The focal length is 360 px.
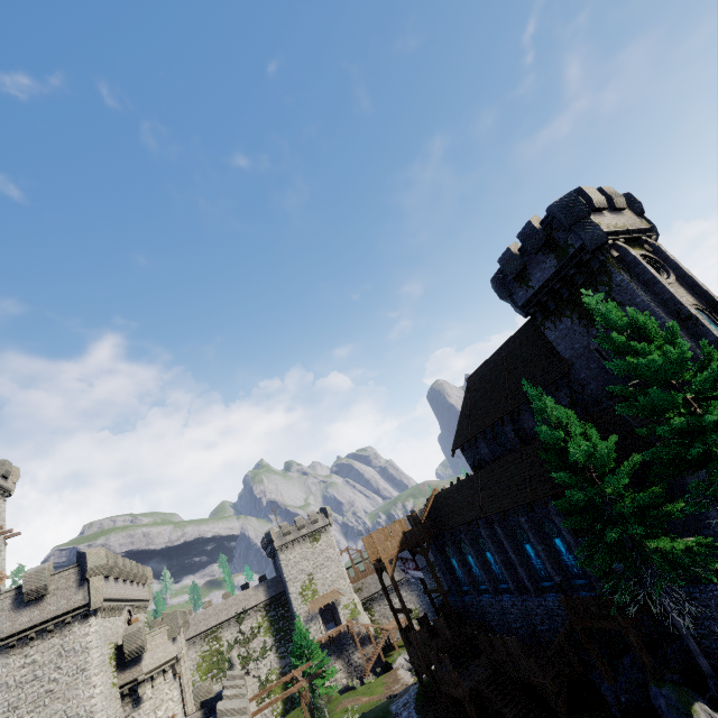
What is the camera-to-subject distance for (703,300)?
20438mm

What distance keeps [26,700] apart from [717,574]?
1569 inches

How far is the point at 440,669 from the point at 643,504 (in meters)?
20.7

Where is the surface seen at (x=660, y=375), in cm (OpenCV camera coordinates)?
(1160, 63, 1383)

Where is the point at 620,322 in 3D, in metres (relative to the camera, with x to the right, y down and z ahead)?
(11.09, -1.54, 15.20)

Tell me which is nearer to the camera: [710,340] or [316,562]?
[710,340]

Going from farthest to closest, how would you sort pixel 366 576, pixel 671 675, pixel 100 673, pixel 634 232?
1. pixel 366 576
2. pixel 100 673
3. pixel 634 232
4. pixel 671 675

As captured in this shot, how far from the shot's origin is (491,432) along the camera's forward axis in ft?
101

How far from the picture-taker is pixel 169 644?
30625mm

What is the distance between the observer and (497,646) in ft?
80.6

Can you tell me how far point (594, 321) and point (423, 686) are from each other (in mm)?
31881

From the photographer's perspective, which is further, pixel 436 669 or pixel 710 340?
pixel 436 669

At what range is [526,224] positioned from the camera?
2302cm

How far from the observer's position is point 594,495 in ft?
53.2

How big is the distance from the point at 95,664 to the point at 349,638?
41646 mm

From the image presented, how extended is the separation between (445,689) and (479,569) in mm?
8552

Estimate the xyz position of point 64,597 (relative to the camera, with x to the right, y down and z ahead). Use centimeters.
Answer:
(-2105, 1704, 2566)

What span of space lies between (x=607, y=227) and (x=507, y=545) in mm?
22877

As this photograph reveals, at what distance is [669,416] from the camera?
14.0 metres

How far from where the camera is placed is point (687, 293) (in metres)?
20.5

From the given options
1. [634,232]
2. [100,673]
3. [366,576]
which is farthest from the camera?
[366,576]

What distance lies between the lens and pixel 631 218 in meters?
22.8

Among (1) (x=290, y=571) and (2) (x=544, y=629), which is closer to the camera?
(2) (x=544, y=629)
